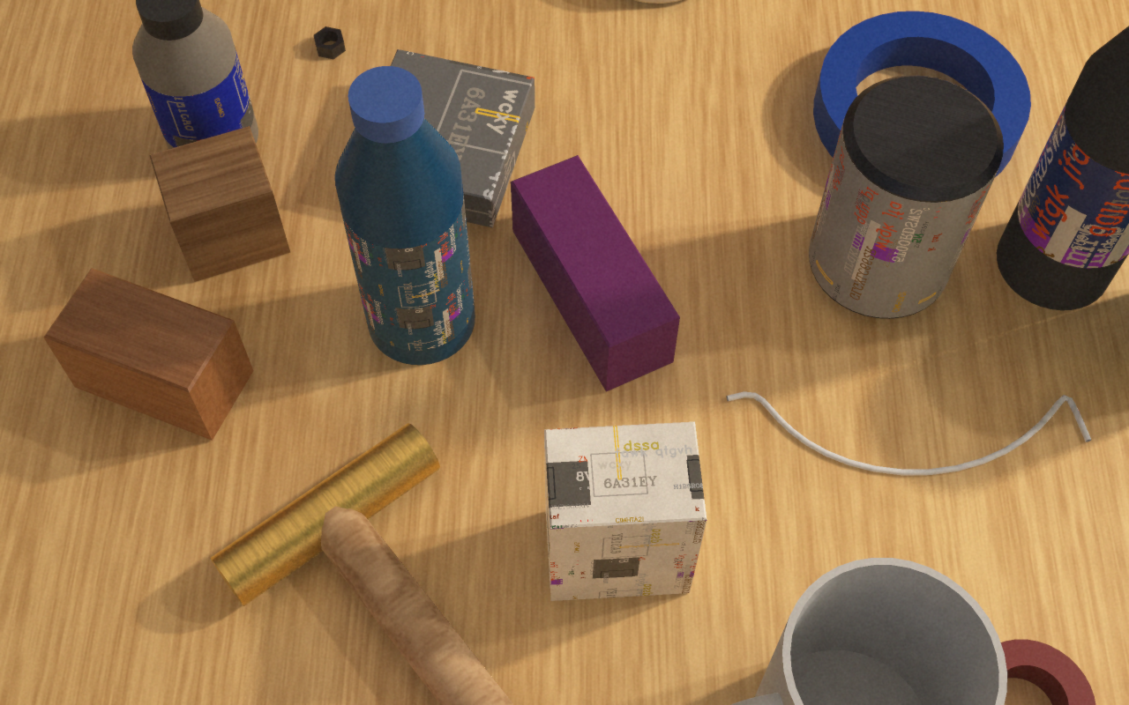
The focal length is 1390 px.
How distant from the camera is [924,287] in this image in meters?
0.695

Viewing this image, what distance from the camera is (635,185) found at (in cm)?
76.3

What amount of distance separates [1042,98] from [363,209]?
1.368 feet

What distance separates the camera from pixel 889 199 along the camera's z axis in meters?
0.635

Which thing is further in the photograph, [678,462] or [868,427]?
[868,427]

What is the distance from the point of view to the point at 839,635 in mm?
611

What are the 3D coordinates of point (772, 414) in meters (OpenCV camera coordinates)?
(0.103, 0.031, 0.690)

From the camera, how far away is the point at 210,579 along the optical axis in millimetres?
648

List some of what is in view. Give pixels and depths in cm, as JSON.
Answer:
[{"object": "box", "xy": [623, 509], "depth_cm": 57.2}]

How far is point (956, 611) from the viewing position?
1.777 ft

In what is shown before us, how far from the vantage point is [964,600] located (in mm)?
531

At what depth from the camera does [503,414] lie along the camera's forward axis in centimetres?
69.2

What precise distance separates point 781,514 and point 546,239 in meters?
0.176

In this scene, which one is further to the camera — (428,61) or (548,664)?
(428,61)

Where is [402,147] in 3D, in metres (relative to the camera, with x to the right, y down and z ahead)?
(-0.067, -0.085, 0.578)

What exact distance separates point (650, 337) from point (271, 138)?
0.842ft

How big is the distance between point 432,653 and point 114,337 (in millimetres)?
212

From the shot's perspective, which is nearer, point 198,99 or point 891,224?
point 891,224
